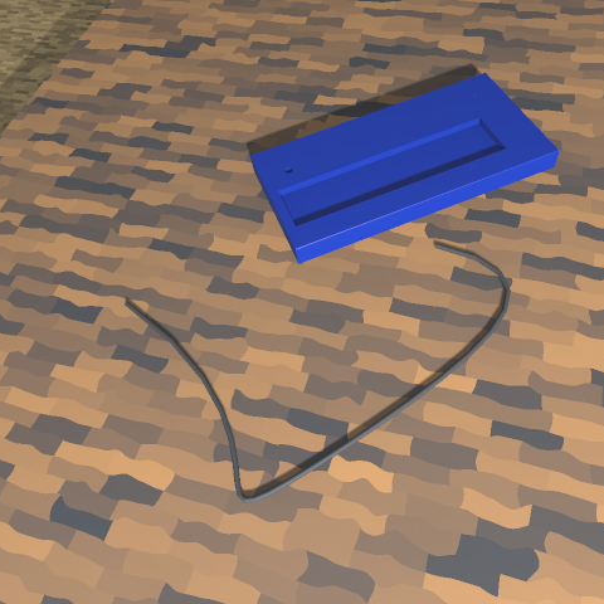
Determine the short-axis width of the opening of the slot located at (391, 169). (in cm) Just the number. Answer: 3.7
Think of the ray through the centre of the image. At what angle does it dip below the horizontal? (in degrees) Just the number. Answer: 56
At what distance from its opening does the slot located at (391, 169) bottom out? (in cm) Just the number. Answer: 0.6
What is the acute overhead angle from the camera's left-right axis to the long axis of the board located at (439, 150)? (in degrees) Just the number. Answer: 21
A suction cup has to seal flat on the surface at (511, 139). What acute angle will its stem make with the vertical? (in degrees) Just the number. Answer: 0
